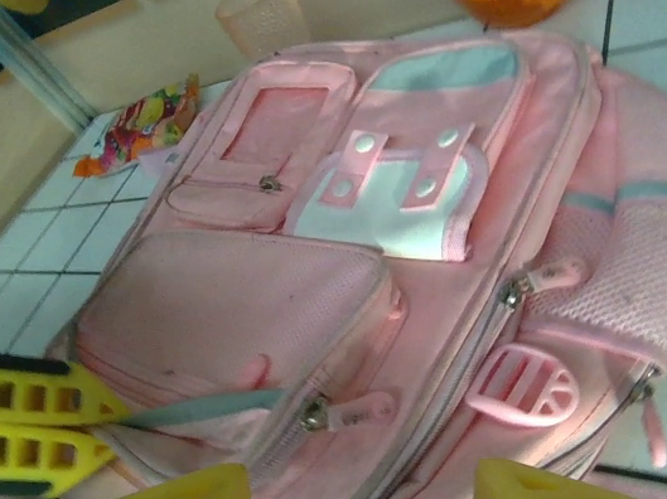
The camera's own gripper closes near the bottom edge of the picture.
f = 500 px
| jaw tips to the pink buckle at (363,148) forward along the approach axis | 9.5 in |
